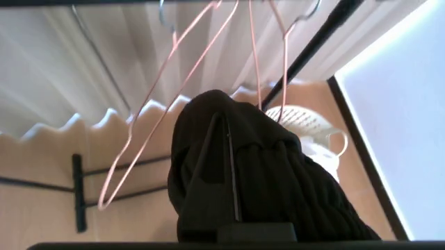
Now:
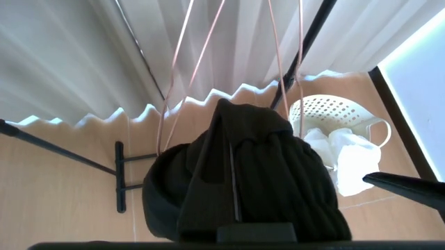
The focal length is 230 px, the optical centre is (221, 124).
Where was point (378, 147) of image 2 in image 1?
[337, 156]
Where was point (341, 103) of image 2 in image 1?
[304, 113]
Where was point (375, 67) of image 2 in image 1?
[332, 76]
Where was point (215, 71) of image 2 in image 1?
[183, 80]
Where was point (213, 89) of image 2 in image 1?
[179, 95]
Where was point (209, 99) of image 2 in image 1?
[175, 105]
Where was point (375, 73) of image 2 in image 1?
[332, 82]
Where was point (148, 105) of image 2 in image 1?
[109, 109]
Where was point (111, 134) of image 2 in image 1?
[67, 144]
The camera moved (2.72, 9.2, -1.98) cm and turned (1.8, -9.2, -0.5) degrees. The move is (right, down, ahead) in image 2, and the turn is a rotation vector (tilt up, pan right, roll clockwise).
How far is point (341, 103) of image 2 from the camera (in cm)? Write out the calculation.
Match in image 1: (304, 113)
Lens distortion: small
Corrected for the turn = (304, 113) rotated by (-1.8, 9.2, 0.5) degrees = (349, 121)
Parallax in y = 121 - 103 = 18 px
Pixels from centre = 121 - 124 = -3 px
Depth = (focal length * move down - pixels from centre * move ahead) / parallax = (230 * 9.2 - (-3) * (-1.98)) / 18 = (2116 - 5.94) / 18 = 2110.06 / 18 = 117.2 cm
